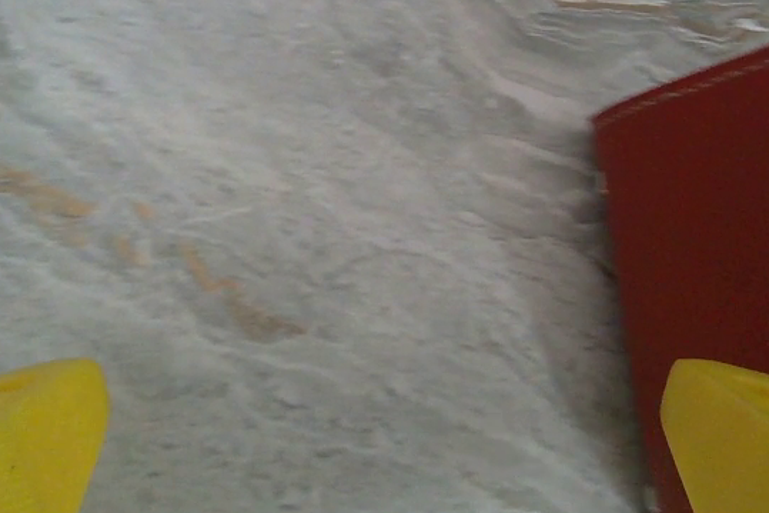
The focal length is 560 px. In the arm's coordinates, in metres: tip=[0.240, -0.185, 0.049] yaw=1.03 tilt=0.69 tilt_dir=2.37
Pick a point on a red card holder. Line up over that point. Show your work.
Red card holder: at (714, 157)
Spot straight below the gripper: (355, 368)
Gap right in the image ≈ 0.068 m
Gap up in the image ≈ 0.043 m
Image right, in the arm's axes = (cos(yaw), sin(yaw)) = (cos(1.03), sin(1.03)) = (0.515, 0.857)
Image up, in the arm's axes = (-sin(yaw), cos(yaw)) = (-0.857, 0.515)
Move = gap right · image right + gap up · image up = 0.068 · (0.515, 0.857) + 0.043 · (-0.857, 0.515) = (-0.002, 0.080) m
Goal = tip + move = (0.240, -0.185) + (-0.002, 0.080) = (0.238, -0.105) m
Distance to move = √((-0.002)² + 0.080²) = 0.080 m
Lined up before moving (within 0.02 m)? 0.080 ≥ 0.02, so no
